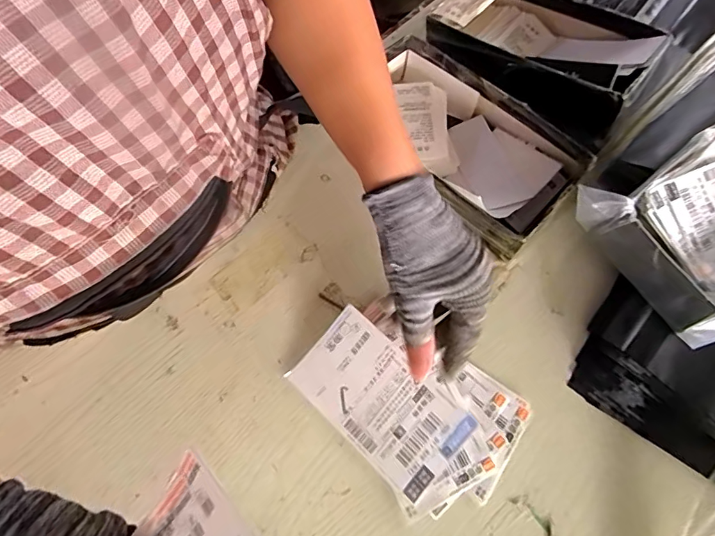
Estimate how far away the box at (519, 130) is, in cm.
42.3
